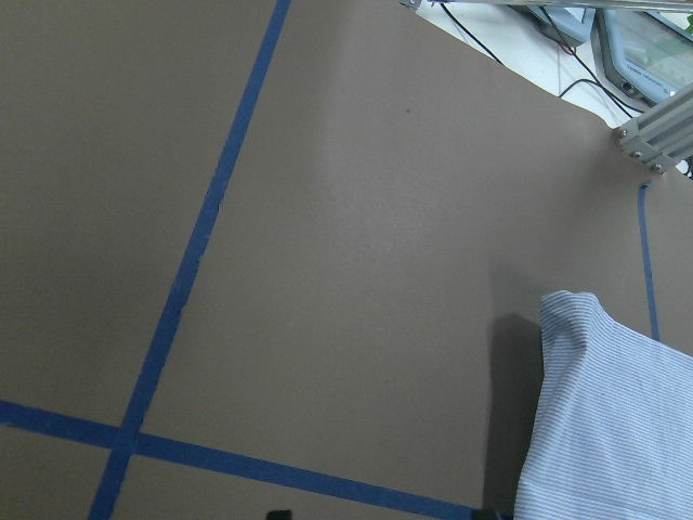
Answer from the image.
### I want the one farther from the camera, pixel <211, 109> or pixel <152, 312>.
Pixel <211, 109>.

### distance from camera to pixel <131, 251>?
27 cm.

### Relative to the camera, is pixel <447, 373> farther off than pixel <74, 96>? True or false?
True.

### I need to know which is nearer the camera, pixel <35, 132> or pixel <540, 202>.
Pixel <35, 132>.

